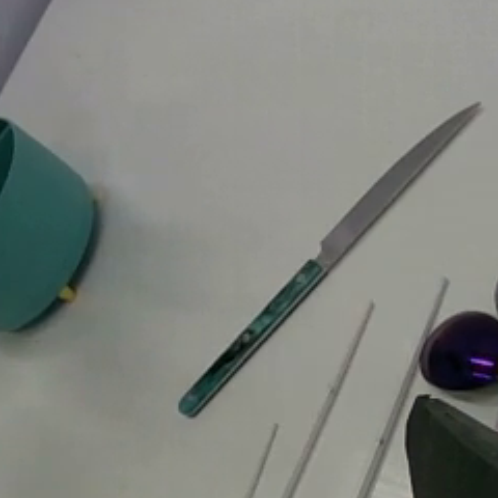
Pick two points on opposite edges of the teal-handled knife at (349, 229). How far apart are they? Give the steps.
True size ≈ 22.3 cm
Edge pixels: (181, 411), (459, 112)
Size in pixels = √((459 − 181)² + (411 − 112)²) = 408 px
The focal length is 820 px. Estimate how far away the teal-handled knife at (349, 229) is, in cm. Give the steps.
Distance from the camera = focal length × true size ÷ size in pixels = 820 × 22.3 ÷ 408 = 44.8 cm
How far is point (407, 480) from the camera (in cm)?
36.1
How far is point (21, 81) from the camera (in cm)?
85.9
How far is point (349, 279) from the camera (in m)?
0.437
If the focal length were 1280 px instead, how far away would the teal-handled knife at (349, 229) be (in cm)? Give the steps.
Distance from the camera = focal length × true size ÷ size in pixels = 1280 × 22.3 ÷ 408 = 70.0 cm
